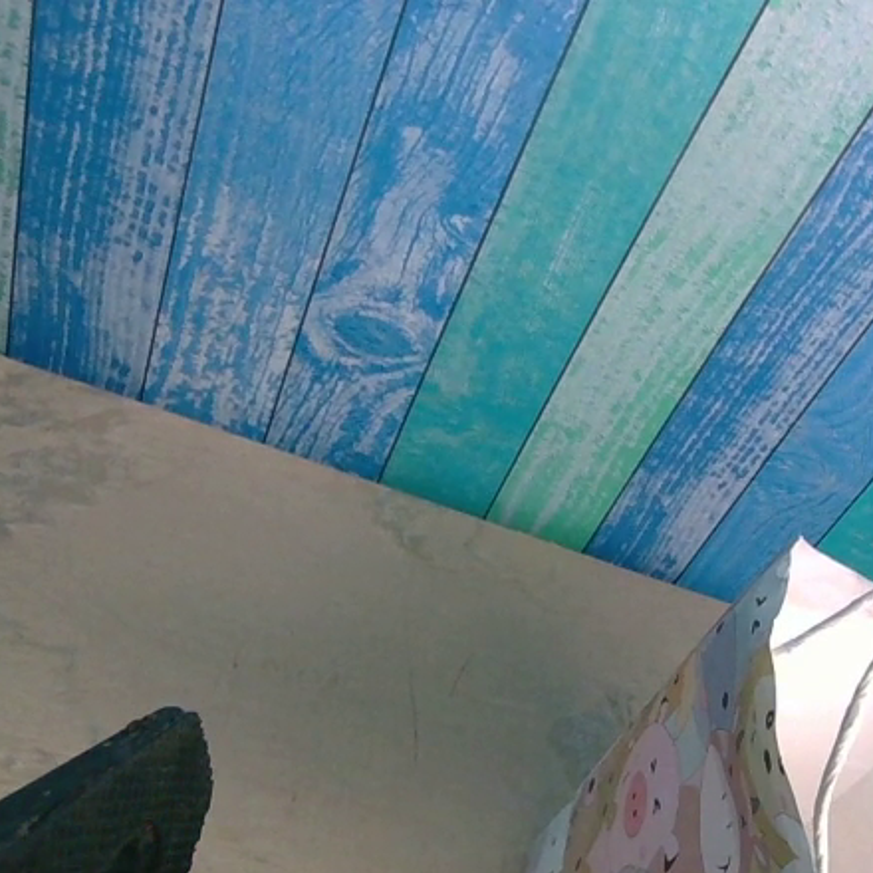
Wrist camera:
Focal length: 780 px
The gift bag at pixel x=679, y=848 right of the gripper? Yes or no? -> Yes
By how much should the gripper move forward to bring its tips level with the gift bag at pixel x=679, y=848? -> 0.104 meters
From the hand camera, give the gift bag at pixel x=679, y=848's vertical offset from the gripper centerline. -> 0.155 meters down
